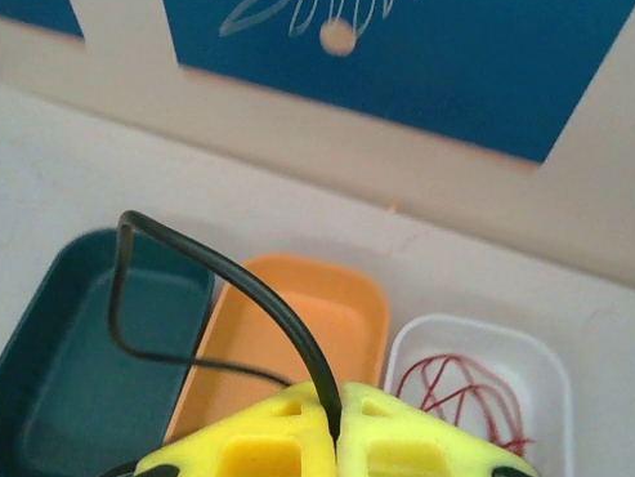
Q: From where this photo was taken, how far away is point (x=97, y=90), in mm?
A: 668 millimetres or so.
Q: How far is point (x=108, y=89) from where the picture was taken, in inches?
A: About 25.9 inches from the camera.
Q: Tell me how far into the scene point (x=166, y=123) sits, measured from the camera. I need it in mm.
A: Point (x=166, y=123) sits about 671 millimetres away.
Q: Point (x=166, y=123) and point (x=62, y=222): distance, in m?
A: About 0.181 metres.
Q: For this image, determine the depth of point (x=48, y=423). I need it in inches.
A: 19.0 inches.
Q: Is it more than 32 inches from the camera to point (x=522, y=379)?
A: No.
